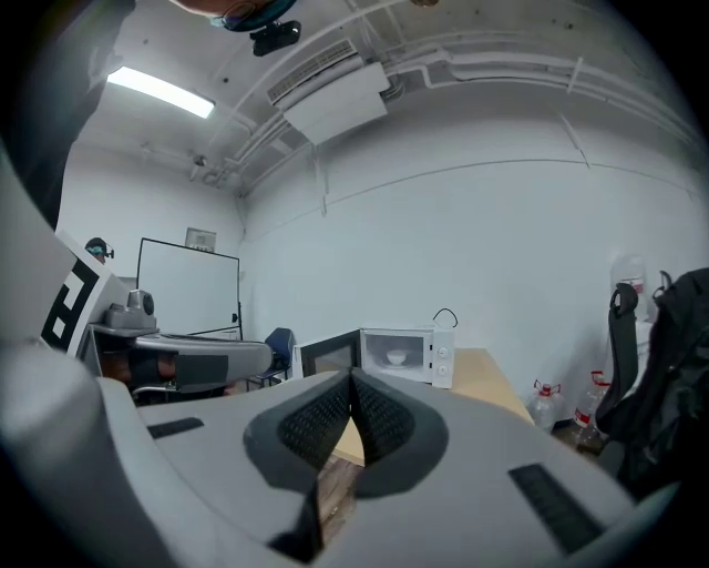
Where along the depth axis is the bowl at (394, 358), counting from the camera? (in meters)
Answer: That's 0.73 m.
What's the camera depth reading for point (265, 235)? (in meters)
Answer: About 2.03 m.
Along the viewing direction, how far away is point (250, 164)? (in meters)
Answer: Maybe 1.80 m.
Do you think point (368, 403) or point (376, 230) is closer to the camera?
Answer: Point (368, 403), I think.
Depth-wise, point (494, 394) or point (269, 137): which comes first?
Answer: Point (494, 394) is nearer the lens.
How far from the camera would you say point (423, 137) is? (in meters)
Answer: 1.13 m or so.
